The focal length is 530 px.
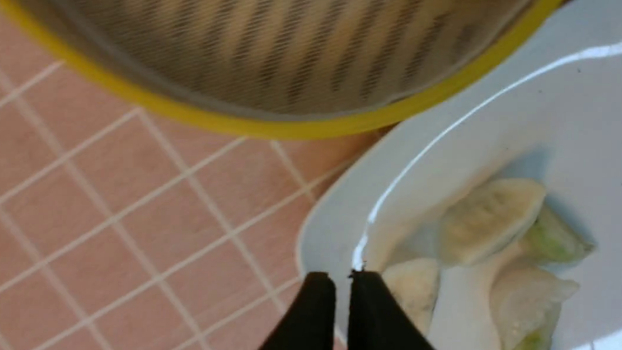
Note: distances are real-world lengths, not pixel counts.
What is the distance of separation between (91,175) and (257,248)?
93 millimetres

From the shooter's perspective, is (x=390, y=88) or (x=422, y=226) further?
(x=422, y=226)

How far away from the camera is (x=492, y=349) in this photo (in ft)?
0.923

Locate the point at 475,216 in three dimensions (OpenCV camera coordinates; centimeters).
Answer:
(7.9, 2.0, 25.3)

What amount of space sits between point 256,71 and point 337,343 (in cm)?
15.0

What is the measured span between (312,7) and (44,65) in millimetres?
138

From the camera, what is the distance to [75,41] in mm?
209

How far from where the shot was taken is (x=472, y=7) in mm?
222

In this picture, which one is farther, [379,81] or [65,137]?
[65,137]

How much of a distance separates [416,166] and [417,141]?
0.047 ft

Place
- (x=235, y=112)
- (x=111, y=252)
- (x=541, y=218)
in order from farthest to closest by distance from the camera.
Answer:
1. (x=111, y=252)
2. (x=541, y=218)
3. (x=235, y=112)

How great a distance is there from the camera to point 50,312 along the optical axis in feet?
0.952

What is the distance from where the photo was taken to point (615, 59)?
0.829 feet

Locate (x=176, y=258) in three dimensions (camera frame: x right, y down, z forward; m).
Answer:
(-0.071, 0.044, 0.283)

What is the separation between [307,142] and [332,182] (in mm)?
24

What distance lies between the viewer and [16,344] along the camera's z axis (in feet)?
0.964

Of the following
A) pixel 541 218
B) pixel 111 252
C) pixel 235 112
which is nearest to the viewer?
pixel 235 112

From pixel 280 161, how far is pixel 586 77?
0.156 meters

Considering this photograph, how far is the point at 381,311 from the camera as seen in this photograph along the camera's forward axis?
0.094 m

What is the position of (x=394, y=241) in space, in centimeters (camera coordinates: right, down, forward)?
(4.3, 3.4, 27.1)

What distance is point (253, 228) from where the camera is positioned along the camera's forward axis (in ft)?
0.915

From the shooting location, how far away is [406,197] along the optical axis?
0.268 metres
